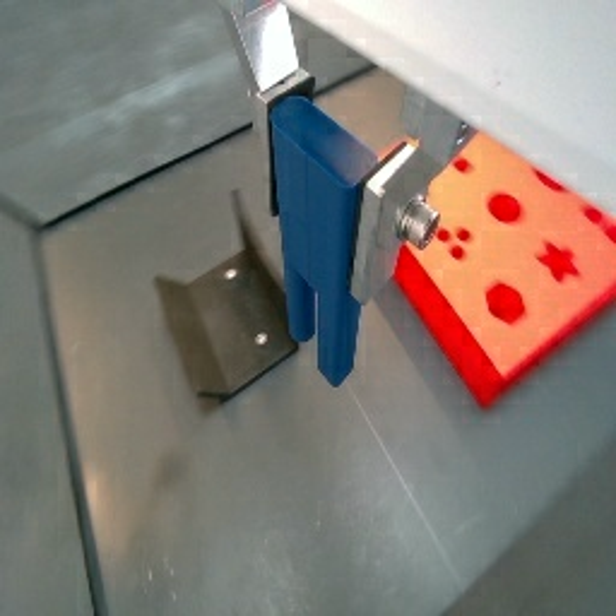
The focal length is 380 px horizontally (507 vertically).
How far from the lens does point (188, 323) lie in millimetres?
381

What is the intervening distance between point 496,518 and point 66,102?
0.593 meters

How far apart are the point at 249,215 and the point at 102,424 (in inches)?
9.54

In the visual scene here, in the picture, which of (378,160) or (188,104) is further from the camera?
(188,104)

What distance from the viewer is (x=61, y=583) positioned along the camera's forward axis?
281 mm

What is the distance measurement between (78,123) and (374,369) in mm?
440

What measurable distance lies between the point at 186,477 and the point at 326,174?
0.286 m

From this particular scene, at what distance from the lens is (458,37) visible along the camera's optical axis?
0.226 ft

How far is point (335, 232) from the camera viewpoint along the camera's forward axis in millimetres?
121

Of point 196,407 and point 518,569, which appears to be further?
point 196,407

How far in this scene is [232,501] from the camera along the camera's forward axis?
32.3 centimetres

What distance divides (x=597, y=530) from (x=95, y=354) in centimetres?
45.7

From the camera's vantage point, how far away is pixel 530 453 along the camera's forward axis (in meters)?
0.329

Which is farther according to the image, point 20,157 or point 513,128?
point 20,157

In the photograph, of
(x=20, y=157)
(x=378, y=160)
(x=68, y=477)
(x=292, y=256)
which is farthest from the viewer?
(x=20, y=157)

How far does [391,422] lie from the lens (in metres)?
0.348

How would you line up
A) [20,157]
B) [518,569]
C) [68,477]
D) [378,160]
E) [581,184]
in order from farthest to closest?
[20,157], [68,477], [518,569], [378,160], [581,184]

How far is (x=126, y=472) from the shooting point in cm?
33.9

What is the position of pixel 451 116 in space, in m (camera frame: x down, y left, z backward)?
(-0.034, -0.036, -0.089)

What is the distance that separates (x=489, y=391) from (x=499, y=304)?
65mm

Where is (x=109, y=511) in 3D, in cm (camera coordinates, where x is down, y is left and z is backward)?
(13.1, 16.6, -32.5)

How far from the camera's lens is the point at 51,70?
0.473 meters

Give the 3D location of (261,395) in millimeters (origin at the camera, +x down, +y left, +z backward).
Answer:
(62, 39, -366)
